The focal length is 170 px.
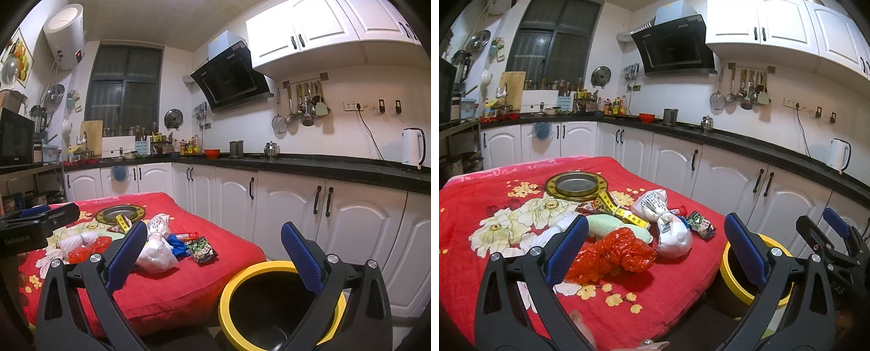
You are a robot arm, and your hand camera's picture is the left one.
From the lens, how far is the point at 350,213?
1.580ft

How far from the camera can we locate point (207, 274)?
282 mm

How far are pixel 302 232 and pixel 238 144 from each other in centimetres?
98.3

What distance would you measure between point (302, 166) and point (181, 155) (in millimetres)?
1691

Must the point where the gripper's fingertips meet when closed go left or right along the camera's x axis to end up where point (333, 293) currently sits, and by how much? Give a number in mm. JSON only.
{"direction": "right", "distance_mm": 49}

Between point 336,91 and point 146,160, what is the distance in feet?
6.203

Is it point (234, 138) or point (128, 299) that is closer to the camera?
point (128, 299)

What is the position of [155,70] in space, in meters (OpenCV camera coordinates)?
(-0.960, -1.728, 2.175)

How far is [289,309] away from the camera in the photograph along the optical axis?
326 mm

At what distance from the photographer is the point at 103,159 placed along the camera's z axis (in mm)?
1767

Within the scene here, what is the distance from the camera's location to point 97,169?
54.22 inches

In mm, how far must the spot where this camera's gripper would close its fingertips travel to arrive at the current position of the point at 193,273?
217

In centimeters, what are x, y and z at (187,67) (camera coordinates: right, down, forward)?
(-46.4, -190.0, 238.8)

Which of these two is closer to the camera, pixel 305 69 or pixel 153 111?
pixel 305 69

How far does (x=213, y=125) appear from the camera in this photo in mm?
2091

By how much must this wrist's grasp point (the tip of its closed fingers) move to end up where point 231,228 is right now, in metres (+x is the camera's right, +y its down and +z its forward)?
(0.123, 0.328, 0.993)

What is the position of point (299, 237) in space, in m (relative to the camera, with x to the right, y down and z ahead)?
(0.054, 0.038, 0.090)

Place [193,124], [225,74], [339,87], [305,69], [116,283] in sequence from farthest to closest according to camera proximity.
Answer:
[193,124] > [225,74] > [305,69] > [339,87] > [116,283]

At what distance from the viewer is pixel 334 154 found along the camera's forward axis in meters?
0.959

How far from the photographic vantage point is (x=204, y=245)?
1.164ft

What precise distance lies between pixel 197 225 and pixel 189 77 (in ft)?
8.405

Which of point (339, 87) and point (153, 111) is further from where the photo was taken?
point (153, 111)

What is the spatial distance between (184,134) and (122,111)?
1042mm

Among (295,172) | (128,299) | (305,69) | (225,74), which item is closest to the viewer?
(128,299)

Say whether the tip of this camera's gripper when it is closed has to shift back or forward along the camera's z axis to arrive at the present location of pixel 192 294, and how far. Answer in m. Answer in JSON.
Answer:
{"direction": "forward", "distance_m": 0.106}

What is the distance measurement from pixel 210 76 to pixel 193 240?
68.46 inches

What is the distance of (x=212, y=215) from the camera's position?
131.2 centimetres
